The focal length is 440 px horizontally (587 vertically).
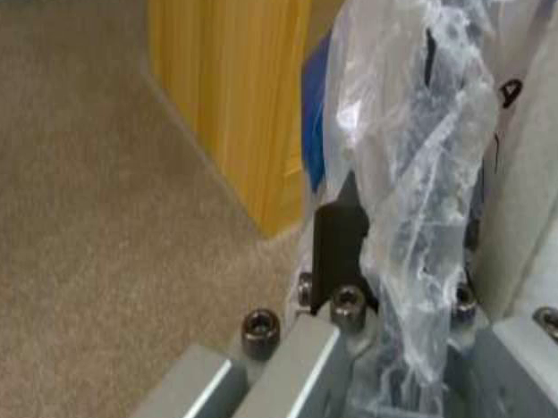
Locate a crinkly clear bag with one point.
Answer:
(414, 169)

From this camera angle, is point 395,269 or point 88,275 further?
point 88,275

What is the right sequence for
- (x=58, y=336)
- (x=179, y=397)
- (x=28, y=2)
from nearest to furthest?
1. (x=179, y=397)
2. (x=58, y=336)
3. (x=28, y=2)

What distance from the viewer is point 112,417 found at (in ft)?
1.623

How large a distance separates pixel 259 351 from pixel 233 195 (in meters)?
0.610

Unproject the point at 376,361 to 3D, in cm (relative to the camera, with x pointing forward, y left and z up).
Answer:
(9.1, -2.1, -2.4)

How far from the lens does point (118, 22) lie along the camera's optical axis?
0.896m

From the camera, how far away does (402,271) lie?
0.091 m

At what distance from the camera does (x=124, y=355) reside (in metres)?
0.537

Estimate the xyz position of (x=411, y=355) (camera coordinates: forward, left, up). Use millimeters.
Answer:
(89, -28, -23)

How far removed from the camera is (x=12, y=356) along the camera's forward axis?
1.707 ft

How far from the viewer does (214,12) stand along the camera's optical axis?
0.608 m

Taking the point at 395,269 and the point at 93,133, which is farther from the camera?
the point at 93,133

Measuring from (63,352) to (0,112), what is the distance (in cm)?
34.9

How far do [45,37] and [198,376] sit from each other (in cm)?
89.1

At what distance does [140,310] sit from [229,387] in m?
0.522

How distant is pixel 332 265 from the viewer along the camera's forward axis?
0.343ft

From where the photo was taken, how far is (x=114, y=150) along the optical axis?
71.0 centimetres
